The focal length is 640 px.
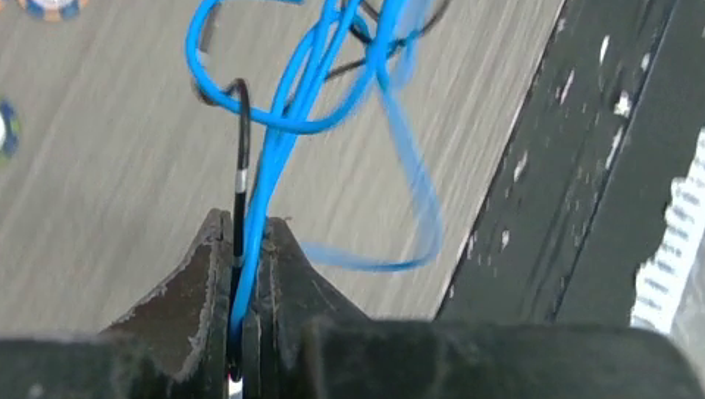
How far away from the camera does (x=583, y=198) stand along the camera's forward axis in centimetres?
38.0

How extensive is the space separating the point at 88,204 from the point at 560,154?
0.856 feet

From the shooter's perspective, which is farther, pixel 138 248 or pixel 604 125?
pixel 604 125

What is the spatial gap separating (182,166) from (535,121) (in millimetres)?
200

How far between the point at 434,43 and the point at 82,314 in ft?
0.781

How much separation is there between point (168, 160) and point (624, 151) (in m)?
0.259

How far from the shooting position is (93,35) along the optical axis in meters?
0.310

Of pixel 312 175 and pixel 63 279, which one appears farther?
pixel 312 175

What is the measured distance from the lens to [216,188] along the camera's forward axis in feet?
1.069

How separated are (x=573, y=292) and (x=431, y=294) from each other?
3.20 inches

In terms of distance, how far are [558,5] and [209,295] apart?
1.135 ft

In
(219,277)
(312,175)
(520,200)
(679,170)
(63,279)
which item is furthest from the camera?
(679,170)

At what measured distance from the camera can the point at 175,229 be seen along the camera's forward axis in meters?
0.320

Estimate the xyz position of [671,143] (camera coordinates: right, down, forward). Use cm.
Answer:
(18.3, -3.4, 39.5)

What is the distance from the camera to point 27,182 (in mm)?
300

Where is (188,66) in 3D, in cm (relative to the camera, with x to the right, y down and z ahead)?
(-8.6, -6.9, 31.9)

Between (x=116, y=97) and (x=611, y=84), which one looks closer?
(x=116, y=97)

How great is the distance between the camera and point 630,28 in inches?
15.49

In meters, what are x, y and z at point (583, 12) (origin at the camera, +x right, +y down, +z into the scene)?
(0.133, -0.110, 0.386)

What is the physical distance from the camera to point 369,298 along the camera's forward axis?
34.7 centimetres

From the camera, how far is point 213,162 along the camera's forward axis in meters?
0.326

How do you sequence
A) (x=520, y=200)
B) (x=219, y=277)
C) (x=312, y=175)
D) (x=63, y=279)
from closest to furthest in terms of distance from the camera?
(x=219, y=277) → (x=63, y=279) → (x=312, y=175) → (x=520, y=200)

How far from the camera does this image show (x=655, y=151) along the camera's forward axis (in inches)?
15.44
